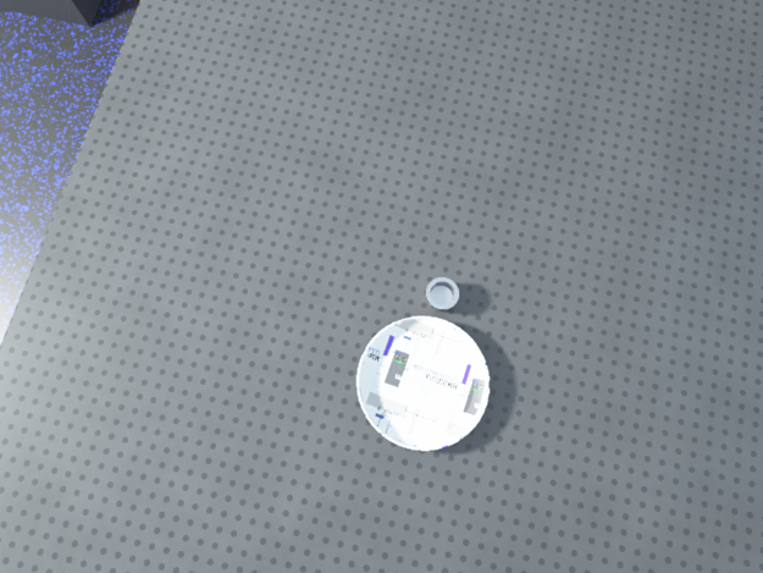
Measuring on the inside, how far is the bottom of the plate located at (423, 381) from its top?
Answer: 1.1 cm
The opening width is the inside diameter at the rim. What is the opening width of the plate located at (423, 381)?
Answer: 13.4 cm
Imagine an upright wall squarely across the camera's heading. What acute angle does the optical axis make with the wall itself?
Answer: 15 deg
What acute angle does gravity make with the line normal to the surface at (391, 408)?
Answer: 0 deg
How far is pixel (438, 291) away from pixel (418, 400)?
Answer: 12.0 cm
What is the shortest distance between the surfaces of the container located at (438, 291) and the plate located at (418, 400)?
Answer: 1.0 cm
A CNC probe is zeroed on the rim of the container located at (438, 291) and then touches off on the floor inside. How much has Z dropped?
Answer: 1.4 cm
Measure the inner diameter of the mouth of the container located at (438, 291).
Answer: 2.6 cm
